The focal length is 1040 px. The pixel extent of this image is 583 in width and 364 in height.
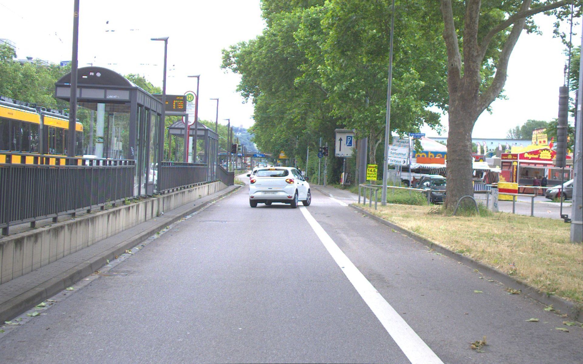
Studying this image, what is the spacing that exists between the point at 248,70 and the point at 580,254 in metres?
60.9

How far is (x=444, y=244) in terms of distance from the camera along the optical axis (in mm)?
19394

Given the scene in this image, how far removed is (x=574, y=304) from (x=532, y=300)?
116cm

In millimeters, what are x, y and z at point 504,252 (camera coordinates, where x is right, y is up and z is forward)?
(3527, -1209, 17103)

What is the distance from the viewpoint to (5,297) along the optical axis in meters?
10.5

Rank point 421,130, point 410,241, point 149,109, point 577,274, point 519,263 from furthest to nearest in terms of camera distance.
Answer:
point 421,130, point 149,109, point 410,241, point 519,263, point 577,274

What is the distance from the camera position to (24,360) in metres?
7.86

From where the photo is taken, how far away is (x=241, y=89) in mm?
76245

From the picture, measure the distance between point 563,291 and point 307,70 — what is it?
198 ft

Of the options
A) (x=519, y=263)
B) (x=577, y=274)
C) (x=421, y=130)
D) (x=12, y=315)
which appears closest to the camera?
(x=12, y=315)

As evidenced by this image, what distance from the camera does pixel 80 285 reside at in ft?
42.4

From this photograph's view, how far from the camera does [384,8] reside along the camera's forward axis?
39500 millimetres

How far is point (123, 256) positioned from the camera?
16.5m

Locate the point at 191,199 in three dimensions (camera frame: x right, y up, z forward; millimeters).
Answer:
(-3289, -710, 34886)

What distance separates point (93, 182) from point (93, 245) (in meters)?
1.11

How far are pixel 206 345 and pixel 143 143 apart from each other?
15.0 m

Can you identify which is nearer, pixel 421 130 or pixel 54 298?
pixel 54 298

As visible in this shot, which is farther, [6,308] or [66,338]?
[6,308]

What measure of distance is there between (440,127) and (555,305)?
171 ft

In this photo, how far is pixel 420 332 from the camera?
9.63 meters

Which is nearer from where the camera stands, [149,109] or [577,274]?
[577,274]

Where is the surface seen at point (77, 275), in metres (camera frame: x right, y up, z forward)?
(-2.62, -1.20, 12.88)

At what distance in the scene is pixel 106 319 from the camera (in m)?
10.0
